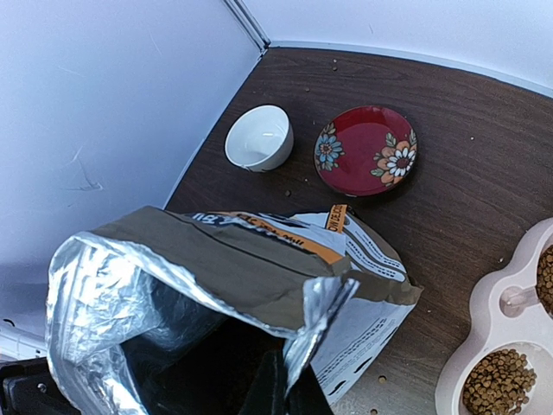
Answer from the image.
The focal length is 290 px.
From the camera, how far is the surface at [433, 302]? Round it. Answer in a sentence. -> From the viewpoint of this photo, the surface at [433, 302] is 31 centimetres away.
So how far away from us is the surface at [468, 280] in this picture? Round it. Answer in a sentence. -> The camera is separated from the surface at [468, 280] by 30 centimetres.
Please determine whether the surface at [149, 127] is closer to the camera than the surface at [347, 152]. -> No
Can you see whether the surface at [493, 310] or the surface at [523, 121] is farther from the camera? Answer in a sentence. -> Of the surface at [493, 310] and the surface at [523, 121], the one with the larger depth is the surface at [523, 121].
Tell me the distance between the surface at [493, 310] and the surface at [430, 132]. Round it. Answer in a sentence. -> The surface at [430, 132] lies at a distance from the surface at [493, 310] of about 27 centimetres.
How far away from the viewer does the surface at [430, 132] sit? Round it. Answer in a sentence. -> From the viewpoint of this photo, the surface at [430, 132] is 39 centimetres away.
